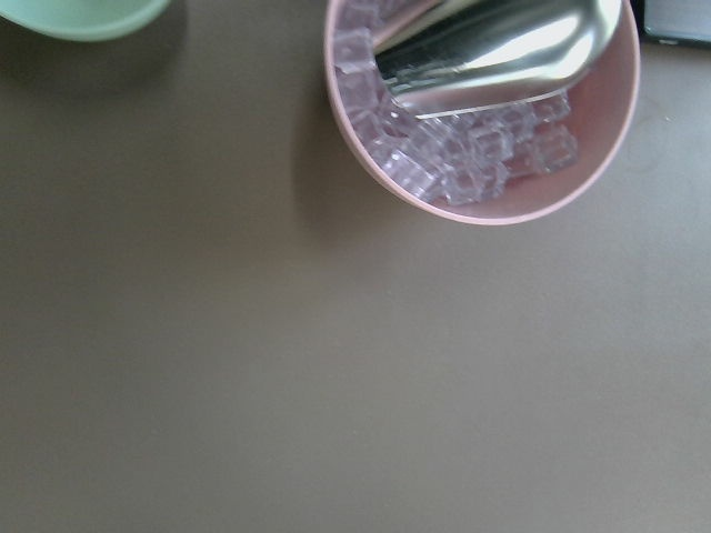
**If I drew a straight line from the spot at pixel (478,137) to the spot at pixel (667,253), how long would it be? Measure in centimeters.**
23.1cm

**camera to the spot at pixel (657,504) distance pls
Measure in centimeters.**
45.9cm

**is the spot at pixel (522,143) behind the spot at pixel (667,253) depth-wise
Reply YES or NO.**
NO

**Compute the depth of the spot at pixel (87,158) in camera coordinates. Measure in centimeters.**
34.9cm

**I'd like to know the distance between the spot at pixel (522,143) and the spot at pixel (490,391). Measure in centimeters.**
19.8cm

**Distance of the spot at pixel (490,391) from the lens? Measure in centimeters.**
42.0cm

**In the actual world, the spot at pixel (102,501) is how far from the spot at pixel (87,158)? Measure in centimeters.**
23.6cm

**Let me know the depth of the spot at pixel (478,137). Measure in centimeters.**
36.0cm

